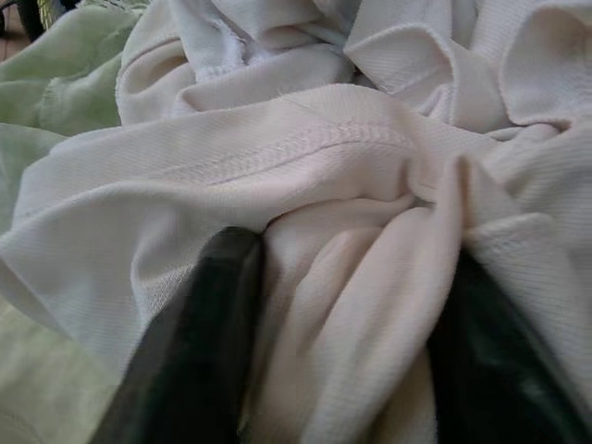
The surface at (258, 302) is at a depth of 7.9 cm.
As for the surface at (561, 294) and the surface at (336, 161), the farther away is the surface at (336, 161).
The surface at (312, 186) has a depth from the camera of 8.4 cm.
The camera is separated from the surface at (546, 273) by 6.3 cm.
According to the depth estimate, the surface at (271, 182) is 8.8 cm from the camera.
